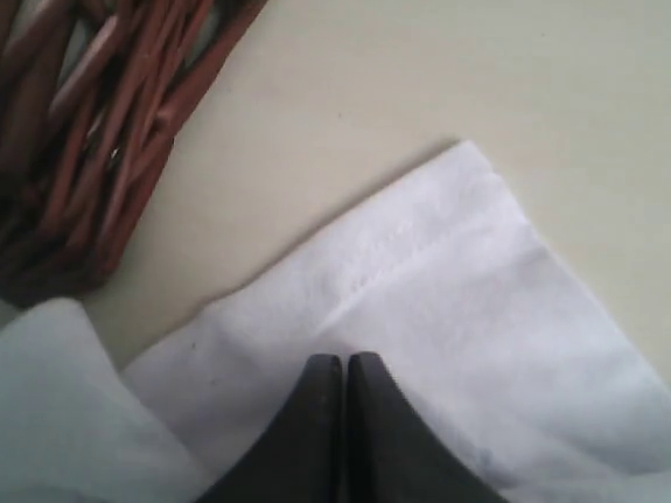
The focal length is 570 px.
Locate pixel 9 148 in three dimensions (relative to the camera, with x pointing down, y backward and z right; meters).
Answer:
(-0.023, -0.128, -0.072)

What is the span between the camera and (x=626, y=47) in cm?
12.6

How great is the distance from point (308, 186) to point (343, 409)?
0.164 feet

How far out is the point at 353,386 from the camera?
10.6cm

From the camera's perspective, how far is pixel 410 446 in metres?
0.08

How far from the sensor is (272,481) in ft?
0.24

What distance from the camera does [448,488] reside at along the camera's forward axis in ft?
0.24

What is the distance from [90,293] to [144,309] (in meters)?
0.01

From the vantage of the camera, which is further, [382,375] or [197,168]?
[197,168]

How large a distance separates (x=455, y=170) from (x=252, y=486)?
3.15 inches

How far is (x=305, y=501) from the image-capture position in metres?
0.07

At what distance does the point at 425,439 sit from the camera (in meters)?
0.09

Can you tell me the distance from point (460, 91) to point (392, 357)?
0.06 m

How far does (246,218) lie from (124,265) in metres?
0.03

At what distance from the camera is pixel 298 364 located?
0.12m

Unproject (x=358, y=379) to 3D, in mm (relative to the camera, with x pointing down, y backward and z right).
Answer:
(23, -105, 4)

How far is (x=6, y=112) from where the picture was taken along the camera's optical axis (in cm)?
12.7

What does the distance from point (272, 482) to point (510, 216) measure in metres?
0.08

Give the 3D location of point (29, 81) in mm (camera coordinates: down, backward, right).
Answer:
(-38, -129, -68)
